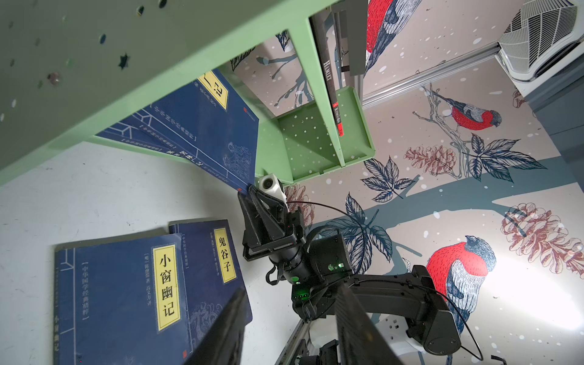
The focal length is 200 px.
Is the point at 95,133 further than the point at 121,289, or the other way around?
the point at 121,289

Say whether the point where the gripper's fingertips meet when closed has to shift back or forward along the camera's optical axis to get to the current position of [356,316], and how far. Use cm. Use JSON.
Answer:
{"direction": "back", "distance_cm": 2.1}

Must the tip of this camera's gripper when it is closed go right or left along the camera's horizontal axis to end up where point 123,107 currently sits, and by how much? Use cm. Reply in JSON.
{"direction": "left", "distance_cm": 9.3}

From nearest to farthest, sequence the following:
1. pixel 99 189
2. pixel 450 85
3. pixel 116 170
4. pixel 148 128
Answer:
pixel 148 128 < pixel 99 189 < pixel 116 170 < pixel 450 85

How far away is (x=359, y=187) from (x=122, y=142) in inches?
32.45

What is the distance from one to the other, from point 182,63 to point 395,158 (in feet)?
2.880

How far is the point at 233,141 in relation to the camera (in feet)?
0.887

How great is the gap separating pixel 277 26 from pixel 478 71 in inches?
42.10

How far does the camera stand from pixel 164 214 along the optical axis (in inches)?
12.39

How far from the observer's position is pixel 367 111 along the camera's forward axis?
35.97 inches

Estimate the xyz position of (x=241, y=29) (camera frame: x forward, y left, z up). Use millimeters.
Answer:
(90, 22, 61)

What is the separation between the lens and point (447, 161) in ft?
2.522

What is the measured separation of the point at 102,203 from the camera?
0.789ft

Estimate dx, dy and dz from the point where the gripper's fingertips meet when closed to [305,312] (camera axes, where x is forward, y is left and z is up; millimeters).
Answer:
(260, -26, -166)

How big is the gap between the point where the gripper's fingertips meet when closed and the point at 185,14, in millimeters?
134

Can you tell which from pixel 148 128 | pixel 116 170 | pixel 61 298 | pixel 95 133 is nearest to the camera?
pixel 95 133

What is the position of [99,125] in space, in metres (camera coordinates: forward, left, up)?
(0.123, 0.115, 0.030)

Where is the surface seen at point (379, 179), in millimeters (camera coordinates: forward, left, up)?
(840, -362, -7)

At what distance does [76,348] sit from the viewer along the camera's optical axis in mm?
185

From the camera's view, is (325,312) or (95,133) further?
(325,312)

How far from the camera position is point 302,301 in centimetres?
35.7

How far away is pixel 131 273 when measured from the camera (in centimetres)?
24.1

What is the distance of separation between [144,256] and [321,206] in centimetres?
72.2

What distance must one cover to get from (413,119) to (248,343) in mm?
903

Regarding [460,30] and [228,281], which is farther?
[460,30]

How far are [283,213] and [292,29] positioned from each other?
0.253 metres

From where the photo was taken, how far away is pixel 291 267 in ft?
1.129
